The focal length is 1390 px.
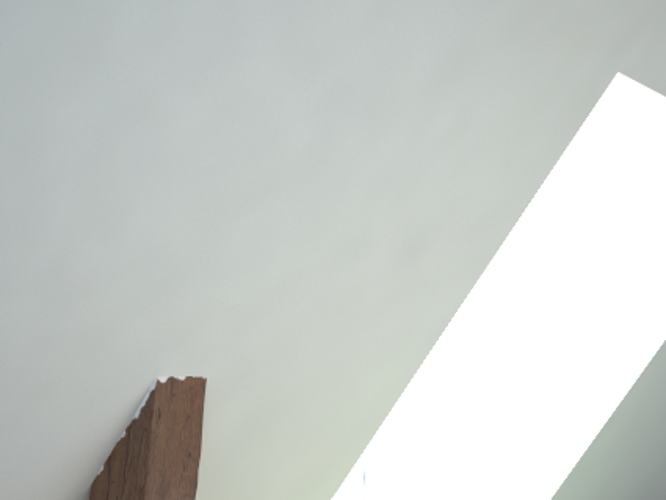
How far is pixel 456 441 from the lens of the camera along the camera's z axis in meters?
5.07

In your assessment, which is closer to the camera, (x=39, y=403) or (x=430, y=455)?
(x=39, y=403)

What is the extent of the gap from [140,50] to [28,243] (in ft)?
1.22

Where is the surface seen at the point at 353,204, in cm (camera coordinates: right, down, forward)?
(4, -9, 287)

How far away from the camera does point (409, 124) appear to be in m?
2.84

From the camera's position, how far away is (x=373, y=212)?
2943 millimetres

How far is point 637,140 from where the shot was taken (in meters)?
4.07

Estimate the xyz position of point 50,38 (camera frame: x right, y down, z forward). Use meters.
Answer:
(-0.42, -0.31, 2.05)

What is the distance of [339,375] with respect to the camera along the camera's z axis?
327 cm

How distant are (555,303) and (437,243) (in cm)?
179

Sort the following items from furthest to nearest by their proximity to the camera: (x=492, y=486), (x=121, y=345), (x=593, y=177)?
(x=492, y=486)
(x=593, y=177)
(x=121, y=345)

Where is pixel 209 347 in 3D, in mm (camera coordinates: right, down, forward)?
(-251, 197, 2824)

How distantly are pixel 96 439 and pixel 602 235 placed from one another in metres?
2.55

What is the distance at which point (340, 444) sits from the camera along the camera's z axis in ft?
11.4

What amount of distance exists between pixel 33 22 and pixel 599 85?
1660 mm

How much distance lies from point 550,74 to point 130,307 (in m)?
1.13

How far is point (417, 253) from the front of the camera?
3176 mm

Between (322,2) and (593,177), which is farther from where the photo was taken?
(593,177)

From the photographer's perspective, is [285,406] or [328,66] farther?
[285,406]

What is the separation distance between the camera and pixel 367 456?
5.17 meters

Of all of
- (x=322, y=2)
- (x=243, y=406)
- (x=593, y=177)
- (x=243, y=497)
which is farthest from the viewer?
(x=593, y=177)

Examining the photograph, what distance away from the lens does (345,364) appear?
3.26 meters

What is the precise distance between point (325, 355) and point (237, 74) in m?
0.96
